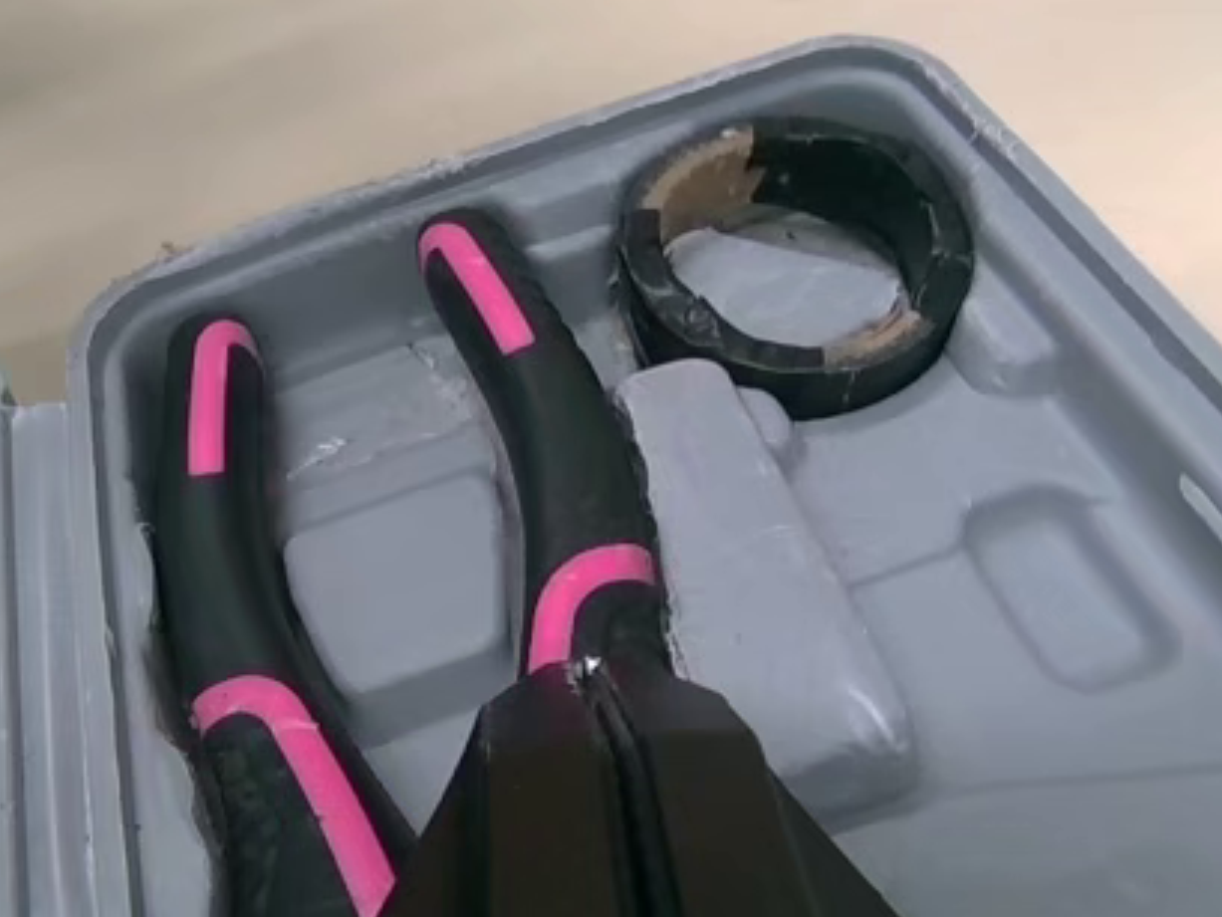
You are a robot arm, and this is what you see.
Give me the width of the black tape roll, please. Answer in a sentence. I'd put it at 1.7 in.
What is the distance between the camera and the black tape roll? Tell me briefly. Looks like 6.0 in.
